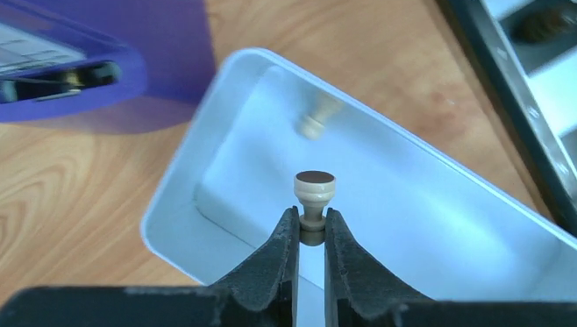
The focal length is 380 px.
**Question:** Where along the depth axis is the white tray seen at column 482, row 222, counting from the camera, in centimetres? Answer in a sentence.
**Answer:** Along the camera's viewing axis, the white tray seen at column 482, row 222 is 19.7 cm out.

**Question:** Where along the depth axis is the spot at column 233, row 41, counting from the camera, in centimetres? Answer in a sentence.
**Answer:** Along the camera's viewing axis, the spot at column 233, row 41 is 21.0 cm out.

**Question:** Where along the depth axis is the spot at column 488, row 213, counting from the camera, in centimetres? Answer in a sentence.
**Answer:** Along the camera's viewing axis, the spot at column 488, row 213 is 19.4 cm out.

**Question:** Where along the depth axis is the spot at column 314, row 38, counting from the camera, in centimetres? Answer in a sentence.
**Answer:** Along the camera's viewing axis, the spot at column 314, row 38 is 20.2 cm out.

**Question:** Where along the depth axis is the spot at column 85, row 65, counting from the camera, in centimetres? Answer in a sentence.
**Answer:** Along the camera's viewing axis, the spot at column 85, row 65 is 15.5 cm out.

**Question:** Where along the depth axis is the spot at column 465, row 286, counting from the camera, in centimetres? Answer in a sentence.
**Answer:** Along the camera's viewing axis, the spot at column 465, row 286 is 20.4 cm out.

